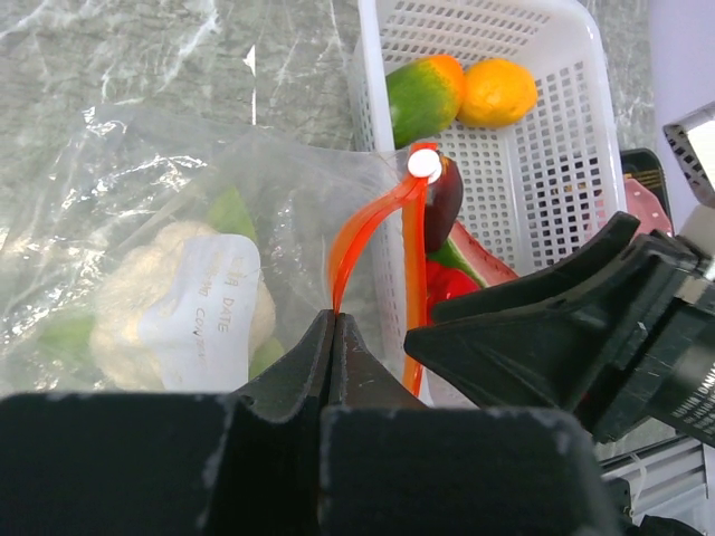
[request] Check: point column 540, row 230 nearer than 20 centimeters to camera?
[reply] No
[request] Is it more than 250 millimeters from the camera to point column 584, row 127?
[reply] Yes
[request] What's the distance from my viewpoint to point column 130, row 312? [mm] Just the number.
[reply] 254
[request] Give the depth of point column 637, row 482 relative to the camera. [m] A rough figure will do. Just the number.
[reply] 0.57
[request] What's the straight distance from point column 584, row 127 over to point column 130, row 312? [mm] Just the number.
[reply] 427
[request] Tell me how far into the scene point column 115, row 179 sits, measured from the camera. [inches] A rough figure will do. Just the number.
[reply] 12
